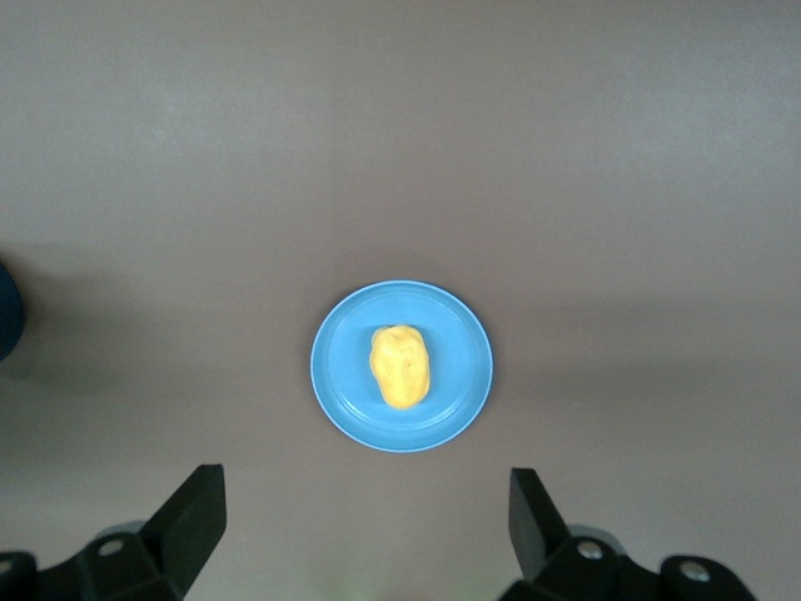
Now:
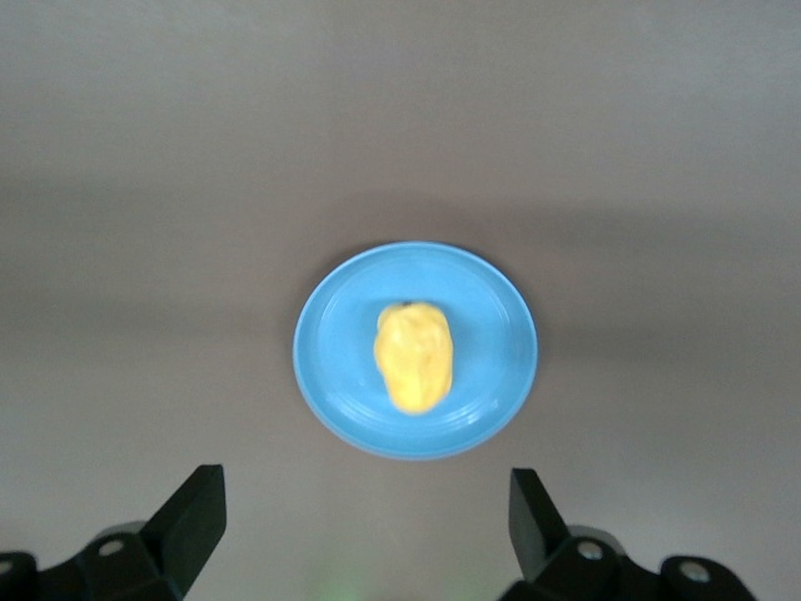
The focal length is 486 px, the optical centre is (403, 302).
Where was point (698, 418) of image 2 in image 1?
[628, 414]
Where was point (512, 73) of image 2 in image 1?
[458, 164]
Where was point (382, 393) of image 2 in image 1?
[378, 398]
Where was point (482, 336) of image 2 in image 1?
[451, 350]
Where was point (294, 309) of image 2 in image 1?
[311, 335]
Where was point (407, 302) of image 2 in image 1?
[393, 325]
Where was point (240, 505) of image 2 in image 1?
[267, 502]
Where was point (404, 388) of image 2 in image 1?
[393, 387]
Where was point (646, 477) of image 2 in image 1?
[595, 468]
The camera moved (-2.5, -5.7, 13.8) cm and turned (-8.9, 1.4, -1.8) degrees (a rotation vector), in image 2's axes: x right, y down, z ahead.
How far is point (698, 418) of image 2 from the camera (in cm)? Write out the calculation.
Match in image 1: (628, 414)
Lens distortion: small
With the camera's turn undone = (628, 414) rotated by (8.9, -1.4, 1.8) degrees = (606, 342)
Shift in x = 606 - 698 = -92 px
Pixels from centre = 606 - 403 = 203 px
Depth = (focal length * move right - pixels from centre * move ahead) / shift = (486 * (-2.5) - 203 * 13.8) / (-92) = (-1215 - 2801.4) / (-92) = -4016.4 / (-92) = 43.7 cm
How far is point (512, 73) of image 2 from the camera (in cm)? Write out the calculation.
Match in image 1: (458, 164)
Lens distortion: small
With the camera's turn undone = (458, 164) rotated by (8.9, -1.4, 1.8) degrees = (455, 80)
Shift in x = 455 - 512 = -57 px
Pixels from centre = 455 - 403 = 52 px
Depth = (focal length * move right - pixels from centre * move ahead) / shift = (486 * (-2.5) - 52 * 13.8) / (-57) = (-1215 - 717.6) / (-57) = -1932.6 / (-57) = 33.9 cm
